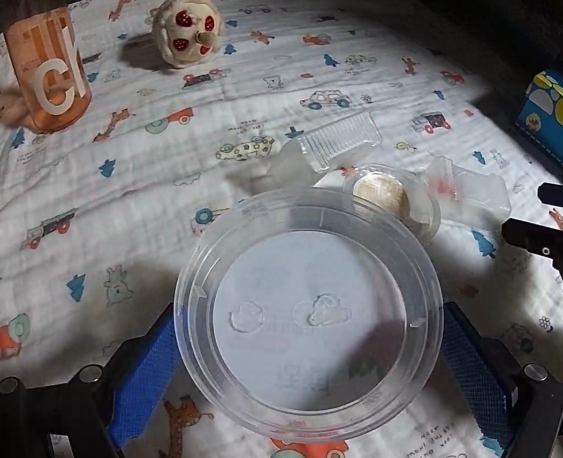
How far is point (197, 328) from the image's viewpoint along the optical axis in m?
0.119

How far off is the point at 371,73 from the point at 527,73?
399 mm

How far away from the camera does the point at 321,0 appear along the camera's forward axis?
0.490 metres

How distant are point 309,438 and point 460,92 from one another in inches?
17.10

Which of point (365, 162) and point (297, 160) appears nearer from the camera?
point (297, 160)

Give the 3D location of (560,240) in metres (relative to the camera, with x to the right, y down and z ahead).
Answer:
(0.163, 0.009, 0.143)

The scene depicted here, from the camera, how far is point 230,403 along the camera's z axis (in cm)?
10.8

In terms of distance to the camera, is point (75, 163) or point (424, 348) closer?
point (424, 348)

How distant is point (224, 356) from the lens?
0.116 m

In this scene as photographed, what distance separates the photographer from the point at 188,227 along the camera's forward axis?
0.743 ft

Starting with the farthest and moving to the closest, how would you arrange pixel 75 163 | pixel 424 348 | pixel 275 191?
pixel 75 163 > pixel 275 191 > pixel 424 348

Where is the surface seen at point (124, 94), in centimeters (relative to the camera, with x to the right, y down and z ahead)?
(-17.3, -14.2, 30.8)

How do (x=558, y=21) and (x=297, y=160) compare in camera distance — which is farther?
(x=558, y=21)

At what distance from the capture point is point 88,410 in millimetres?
60

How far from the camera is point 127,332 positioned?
0.181 m

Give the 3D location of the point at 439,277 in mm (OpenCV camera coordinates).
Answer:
(114, 36, 218)

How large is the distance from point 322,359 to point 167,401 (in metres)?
0.105

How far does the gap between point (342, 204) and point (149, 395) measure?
10.7cm

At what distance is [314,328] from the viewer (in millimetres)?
122

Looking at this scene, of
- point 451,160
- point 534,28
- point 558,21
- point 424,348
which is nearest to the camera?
point 424,348

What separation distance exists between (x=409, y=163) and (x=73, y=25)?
19.61 inches

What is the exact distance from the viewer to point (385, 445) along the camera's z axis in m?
0.153

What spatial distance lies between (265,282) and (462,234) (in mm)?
190
